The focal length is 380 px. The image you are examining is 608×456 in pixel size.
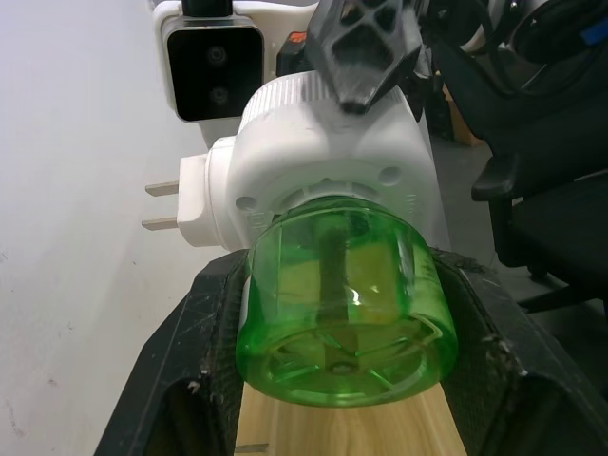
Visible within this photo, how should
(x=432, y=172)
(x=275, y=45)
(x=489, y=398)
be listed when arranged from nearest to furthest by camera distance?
(x=489, y=398), (x=432, y=172), (x=275, y=45)

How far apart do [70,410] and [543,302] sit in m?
1.032

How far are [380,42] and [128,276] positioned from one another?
1.009 feet

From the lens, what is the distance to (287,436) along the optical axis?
0.357 meters

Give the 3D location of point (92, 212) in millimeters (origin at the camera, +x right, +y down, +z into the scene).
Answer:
(-172, -11, 307)

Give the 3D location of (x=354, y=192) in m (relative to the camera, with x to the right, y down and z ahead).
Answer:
(0.013, -0.008, 0.092)

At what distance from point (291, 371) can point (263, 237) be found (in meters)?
0.027

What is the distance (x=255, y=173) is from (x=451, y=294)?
0.051 m

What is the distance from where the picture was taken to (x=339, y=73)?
0.082 metres

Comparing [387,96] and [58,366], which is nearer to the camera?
[387,96]

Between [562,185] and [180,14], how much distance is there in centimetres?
105.7

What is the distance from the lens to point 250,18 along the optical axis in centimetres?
15.7

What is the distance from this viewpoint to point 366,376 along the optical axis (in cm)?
7.5

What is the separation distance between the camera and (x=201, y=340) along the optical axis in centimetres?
6.1

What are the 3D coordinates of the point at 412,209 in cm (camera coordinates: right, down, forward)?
(2.6, -0.4, 9.0)

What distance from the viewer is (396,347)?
0.070m

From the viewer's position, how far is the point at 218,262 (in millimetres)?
82

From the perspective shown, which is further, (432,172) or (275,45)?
(275,45)

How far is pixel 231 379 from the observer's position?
67 mm

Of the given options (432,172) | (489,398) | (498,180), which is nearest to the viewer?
(489,398)

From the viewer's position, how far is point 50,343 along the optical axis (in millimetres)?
227

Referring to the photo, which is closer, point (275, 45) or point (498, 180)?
point (275, 45)

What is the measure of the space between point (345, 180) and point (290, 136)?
0.017 m
